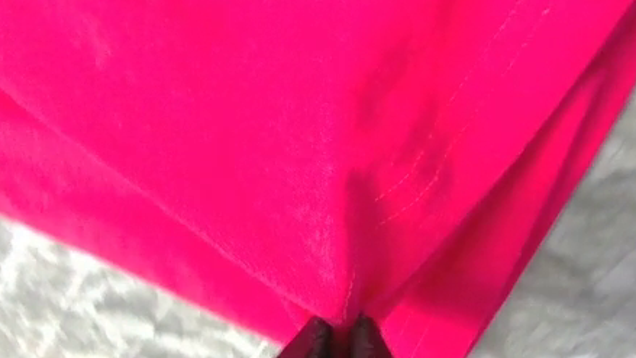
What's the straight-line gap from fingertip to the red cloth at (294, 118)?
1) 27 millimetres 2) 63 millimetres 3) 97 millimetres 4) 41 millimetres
2)
